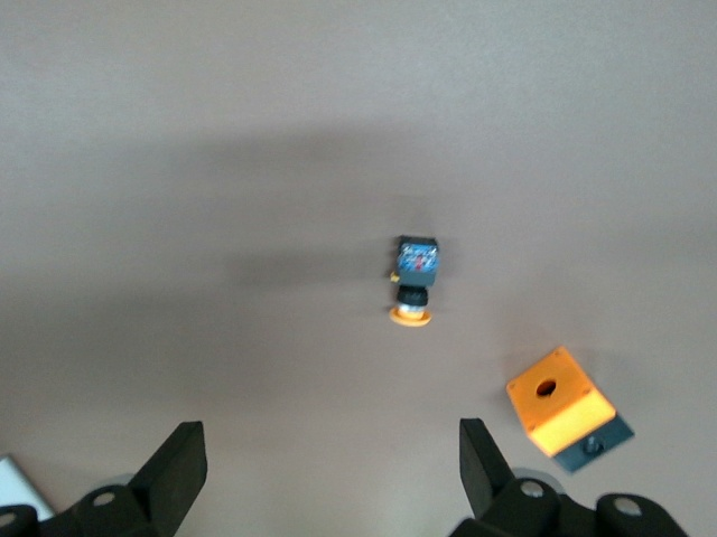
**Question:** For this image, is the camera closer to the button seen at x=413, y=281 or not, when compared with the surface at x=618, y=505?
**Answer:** No

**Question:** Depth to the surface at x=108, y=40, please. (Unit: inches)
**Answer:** 13.8 inches

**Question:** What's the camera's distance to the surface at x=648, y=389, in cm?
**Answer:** 44.7 centimeters

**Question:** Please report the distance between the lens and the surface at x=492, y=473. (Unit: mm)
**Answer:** 115 millimeters

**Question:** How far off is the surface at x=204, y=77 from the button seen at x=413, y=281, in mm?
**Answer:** 247 millimeters

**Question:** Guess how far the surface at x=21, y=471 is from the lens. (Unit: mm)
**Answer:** 522 millimeters

